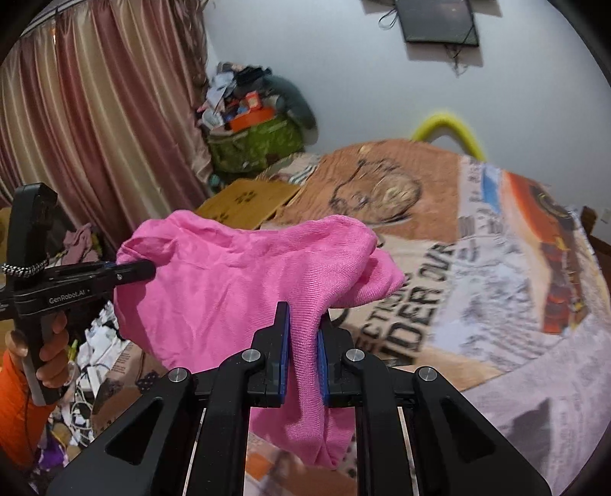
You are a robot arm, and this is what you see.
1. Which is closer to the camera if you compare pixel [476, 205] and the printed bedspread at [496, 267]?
The printed bedspread at [496, 267]
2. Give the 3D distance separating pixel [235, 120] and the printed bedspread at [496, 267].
1.472 m
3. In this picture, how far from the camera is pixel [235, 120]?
1.254 m
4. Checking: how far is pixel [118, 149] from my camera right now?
1.072 m
